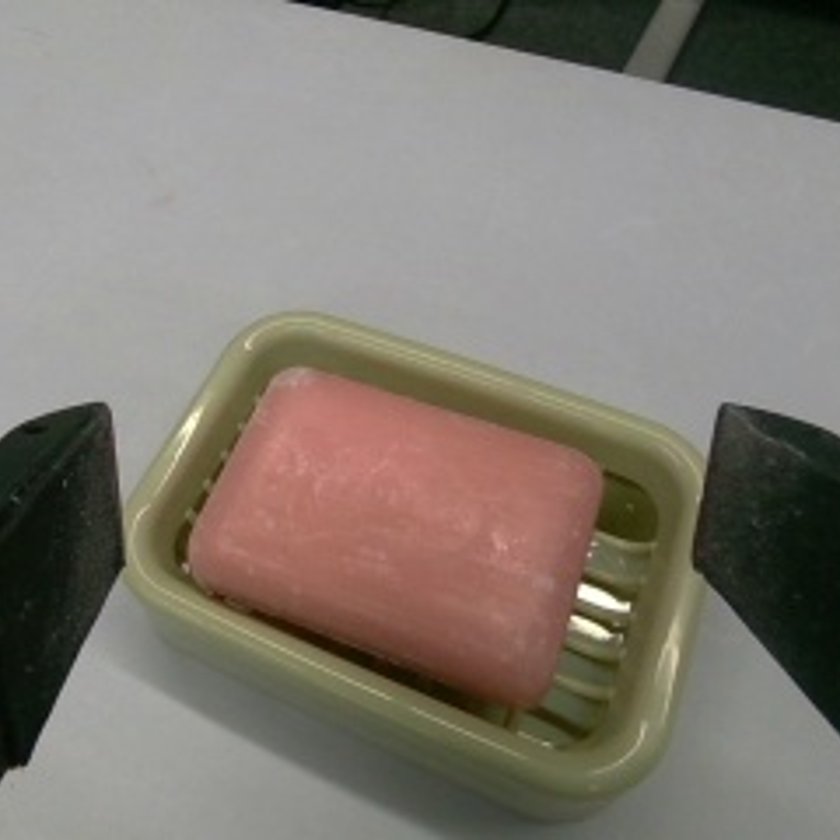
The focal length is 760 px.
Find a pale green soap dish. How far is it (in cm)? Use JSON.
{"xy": [551, 761], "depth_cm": 14.0}
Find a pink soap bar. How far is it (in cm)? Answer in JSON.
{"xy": [393, 530], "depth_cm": 15.1}
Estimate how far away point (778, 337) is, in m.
0.222
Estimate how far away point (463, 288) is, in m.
0.239
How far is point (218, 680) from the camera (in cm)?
18.3
